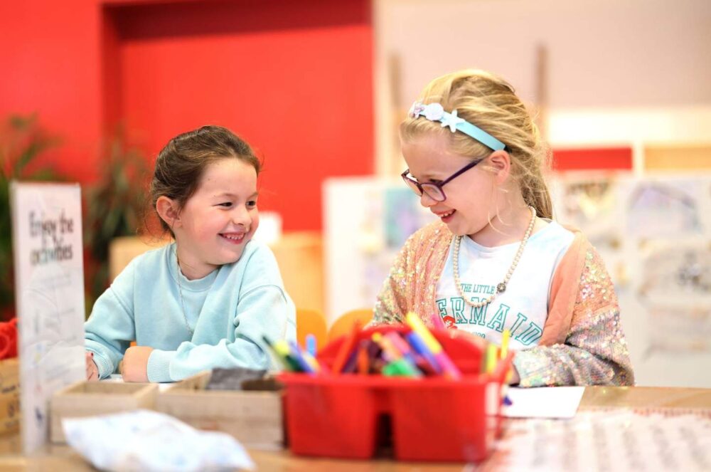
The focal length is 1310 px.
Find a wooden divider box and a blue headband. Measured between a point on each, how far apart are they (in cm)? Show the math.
Wooden divider box: at (227, 411), depth ≈ 144.1 cm
Blue headband: at (455, 123), depth ≈ 184.6 cm
Offset in the image plane ≈ 45.0 cm
Depth offset = 184.6 − 144.1 = 40.5 cm
Distance = √(offset in the image plane² + depth offset²) = √(45.0² + 40.5²) = 60.5 cm
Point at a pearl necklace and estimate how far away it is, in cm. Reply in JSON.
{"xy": [508, 274], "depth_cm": 189.4}
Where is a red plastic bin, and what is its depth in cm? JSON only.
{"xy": [405, 405], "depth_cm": 136.3}
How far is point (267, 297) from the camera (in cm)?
182.0
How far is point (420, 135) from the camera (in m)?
1.87
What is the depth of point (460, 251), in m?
1.98
